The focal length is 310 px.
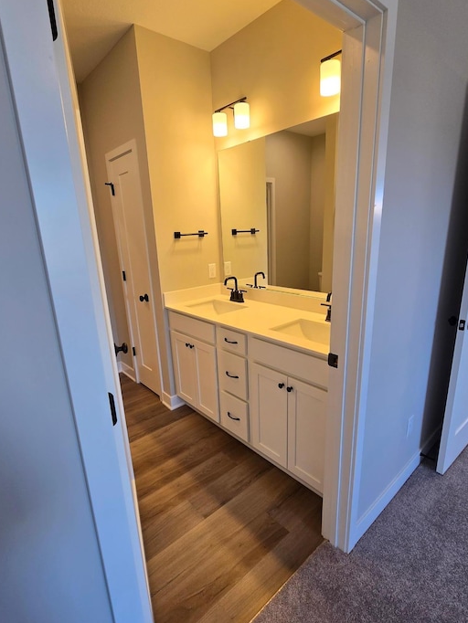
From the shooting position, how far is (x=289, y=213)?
7.51ft

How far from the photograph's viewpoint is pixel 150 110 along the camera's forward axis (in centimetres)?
221

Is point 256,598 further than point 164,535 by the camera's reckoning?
No

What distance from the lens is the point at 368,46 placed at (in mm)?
1008

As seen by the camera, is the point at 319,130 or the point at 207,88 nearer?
the point at 319,130

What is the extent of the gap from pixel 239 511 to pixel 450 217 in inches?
75.8

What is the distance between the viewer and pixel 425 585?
1306 millimetres

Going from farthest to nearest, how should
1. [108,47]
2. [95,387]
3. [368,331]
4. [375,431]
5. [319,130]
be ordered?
[108,47] → [319,130] → [375,431] → [368,331] → [95,387]

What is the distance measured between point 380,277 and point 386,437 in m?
0.84

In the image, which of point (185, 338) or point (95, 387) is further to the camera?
point (185, 338)

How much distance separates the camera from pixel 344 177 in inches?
43.9

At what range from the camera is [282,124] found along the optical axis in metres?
2.09

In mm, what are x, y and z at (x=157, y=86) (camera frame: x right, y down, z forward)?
(-534, -1583, 2213)

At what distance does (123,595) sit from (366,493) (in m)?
1.21

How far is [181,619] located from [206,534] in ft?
1.19

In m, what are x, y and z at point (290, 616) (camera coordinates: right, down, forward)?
(0.22, 1.20, 1.21)

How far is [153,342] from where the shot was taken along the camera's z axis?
2813mm

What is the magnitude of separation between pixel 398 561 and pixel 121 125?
10.7ft

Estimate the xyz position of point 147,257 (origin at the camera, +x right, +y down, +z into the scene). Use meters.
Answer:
(-0.70, -0.44, 2.56)

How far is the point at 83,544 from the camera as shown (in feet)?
2.08

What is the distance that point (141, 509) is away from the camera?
174 centimetres

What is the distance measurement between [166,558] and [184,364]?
4.20 ft

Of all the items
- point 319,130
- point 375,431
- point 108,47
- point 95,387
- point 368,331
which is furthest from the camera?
point 108,47
